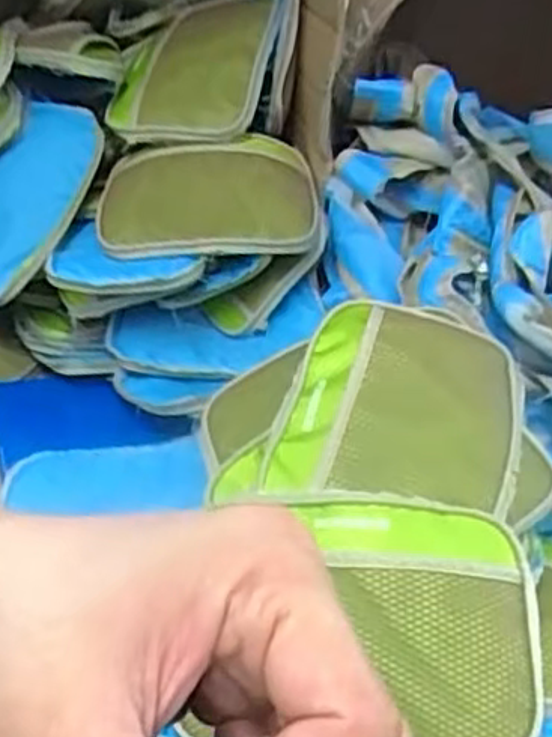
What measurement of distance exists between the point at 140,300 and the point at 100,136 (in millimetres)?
159

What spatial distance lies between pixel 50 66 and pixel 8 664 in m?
0.702

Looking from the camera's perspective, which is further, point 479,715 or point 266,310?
point 266,310

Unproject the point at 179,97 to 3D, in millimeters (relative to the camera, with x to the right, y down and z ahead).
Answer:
(-83, -232, 807)

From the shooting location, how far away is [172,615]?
189 mm

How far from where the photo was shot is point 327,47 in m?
0.762

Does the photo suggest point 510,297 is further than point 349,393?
Yes

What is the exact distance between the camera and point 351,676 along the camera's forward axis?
181 millimetres

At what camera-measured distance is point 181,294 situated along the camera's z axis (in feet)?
2.476

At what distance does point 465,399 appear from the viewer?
0.554 metres

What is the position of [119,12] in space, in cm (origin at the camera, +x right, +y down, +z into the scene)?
(-15.2, -34.2, 91.3)

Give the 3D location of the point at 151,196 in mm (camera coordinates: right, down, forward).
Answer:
(-105, -144, 783)

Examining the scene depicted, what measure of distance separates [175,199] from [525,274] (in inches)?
11.51

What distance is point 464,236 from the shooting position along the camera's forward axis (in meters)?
0.687

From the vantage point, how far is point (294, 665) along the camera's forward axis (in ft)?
0.596

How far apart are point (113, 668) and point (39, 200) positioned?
2.170 feet

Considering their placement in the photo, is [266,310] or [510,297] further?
[266,310]

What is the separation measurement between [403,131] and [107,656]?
684mm

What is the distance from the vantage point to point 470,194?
0.673 metres

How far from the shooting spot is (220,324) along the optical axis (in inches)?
31.99

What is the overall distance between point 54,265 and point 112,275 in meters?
0.048

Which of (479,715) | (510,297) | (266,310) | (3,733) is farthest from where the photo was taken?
(266,310)

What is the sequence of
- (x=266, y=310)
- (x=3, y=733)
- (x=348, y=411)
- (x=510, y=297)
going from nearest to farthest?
(x=3, y=733), (x=348, y=411), (x=510, y=297), (x=266, y=310)
